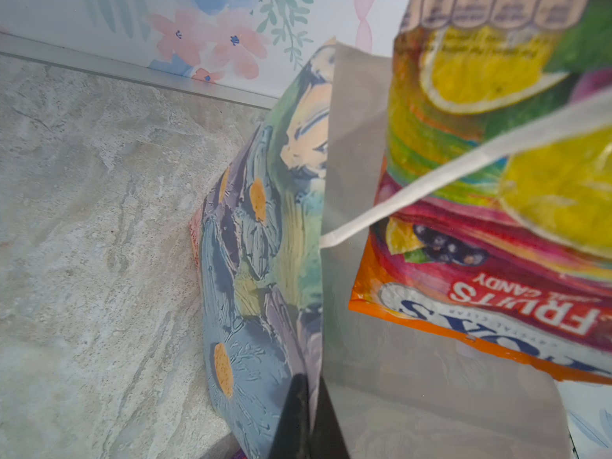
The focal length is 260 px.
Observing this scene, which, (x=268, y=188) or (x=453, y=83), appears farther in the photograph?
(x=268, y=188)

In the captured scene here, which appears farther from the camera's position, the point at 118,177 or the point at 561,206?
the point at 118,177

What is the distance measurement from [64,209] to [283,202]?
28.9 cm

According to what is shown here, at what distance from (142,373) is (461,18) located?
333 mm

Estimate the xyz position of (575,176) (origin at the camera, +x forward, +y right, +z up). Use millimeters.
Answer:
(60, 63, 11)

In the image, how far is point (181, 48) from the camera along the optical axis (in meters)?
0.35

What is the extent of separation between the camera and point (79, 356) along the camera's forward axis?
0.24 meters

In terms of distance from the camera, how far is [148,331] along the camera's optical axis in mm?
273

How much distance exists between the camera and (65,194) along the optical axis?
271 millimetres

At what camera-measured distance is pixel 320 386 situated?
7.9 cm

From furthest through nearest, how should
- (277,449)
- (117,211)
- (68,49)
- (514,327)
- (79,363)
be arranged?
1. (68,49)
2. (117,211)
3. (79,363)
4. (514,327)
5. (277,449)

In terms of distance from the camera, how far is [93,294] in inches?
10.22

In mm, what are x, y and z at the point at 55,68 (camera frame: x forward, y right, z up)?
(297, -272, 164)

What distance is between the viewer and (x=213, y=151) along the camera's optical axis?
36.2cm

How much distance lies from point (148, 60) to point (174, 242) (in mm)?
238

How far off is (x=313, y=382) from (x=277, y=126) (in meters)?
0.09

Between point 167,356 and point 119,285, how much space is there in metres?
0.08

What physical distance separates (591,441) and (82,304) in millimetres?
1026

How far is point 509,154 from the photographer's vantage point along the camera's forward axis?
0.07 m

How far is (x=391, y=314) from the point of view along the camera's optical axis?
0.13m

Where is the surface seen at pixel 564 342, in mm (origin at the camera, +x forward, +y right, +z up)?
(91, 93, -38)

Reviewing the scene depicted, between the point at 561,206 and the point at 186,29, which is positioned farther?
the point at 186,29

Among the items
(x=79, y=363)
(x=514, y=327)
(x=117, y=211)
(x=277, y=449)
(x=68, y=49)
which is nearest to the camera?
(x=277, y=449)
